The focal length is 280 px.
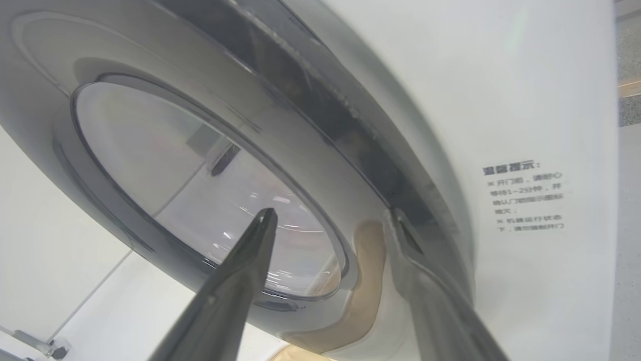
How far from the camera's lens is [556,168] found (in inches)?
4.49

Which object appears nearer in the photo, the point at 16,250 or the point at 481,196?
the point at 481,196

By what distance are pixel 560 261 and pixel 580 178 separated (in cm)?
6.0

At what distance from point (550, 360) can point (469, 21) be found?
0.279m

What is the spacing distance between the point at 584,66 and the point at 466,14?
43 mm

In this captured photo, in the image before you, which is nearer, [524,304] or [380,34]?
[380,34]

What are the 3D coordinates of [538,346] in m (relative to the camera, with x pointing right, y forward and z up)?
(0.173, 0.212, -0.132)

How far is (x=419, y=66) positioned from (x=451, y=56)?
0.48 inches

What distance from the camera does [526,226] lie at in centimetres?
14.0

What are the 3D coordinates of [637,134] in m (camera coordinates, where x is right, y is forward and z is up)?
(0.710, 0.569, 0.102)

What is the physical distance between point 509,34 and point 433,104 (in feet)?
0.118

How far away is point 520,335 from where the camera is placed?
211 mm

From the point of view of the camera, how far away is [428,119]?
0.123m

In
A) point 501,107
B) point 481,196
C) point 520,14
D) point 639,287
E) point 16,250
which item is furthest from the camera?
point 16,250

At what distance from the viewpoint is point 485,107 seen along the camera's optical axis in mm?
109

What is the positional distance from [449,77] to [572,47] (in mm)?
39

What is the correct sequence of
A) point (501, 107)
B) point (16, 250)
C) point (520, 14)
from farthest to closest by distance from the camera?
point (16, 250) → point (501, 107) → point (520, 14)

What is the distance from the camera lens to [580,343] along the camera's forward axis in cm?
18.9

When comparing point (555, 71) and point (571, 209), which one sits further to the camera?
point (571, 209)

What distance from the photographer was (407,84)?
0.116 metres

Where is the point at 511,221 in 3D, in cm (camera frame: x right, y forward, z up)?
(9.9, 14.1, -2.1)

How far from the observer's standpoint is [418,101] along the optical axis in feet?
0.391

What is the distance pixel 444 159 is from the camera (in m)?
0.134
